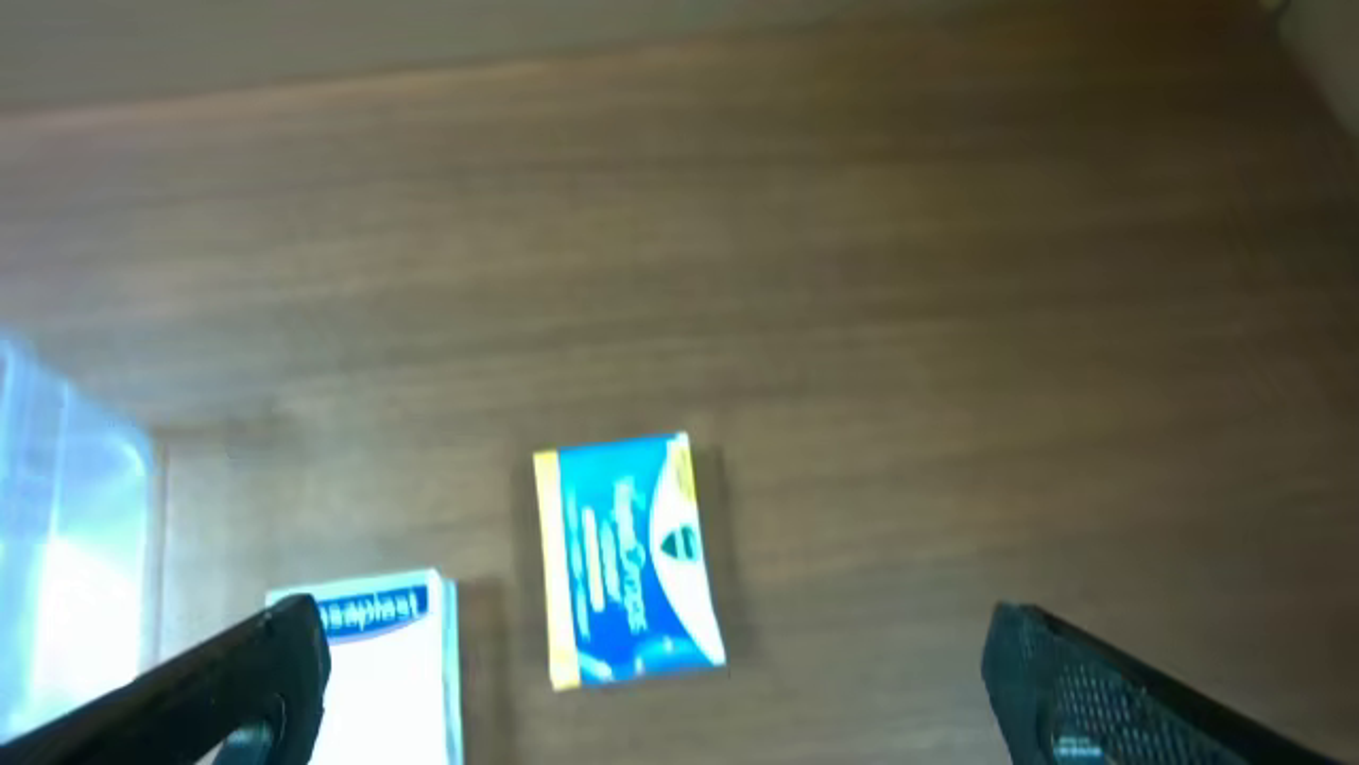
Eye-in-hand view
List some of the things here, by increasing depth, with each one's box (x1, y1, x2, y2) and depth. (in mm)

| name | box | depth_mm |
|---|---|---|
| white and blue box | [265, 570, 463, 765] | 299 |
| blue and yellow packet | [533, 434, 726, 691] | 324 |
| clear plastic container | [0, 336, 153, 744] | 372 |

